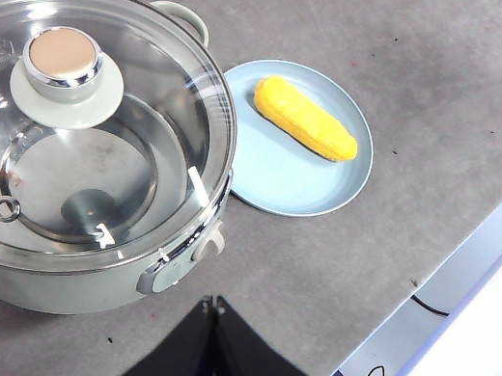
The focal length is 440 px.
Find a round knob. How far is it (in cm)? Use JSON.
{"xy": [63, 58], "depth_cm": 26.7}
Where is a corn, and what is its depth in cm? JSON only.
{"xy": [281, 103], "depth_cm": 47.9}
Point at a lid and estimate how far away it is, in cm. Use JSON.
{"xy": [49, 187], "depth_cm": 38.0}
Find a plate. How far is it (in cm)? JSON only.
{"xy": [281, 177], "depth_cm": 47.9}
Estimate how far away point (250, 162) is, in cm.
48.0
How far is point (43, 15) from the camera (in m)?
0.344
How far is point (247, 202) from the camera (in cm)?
45.9
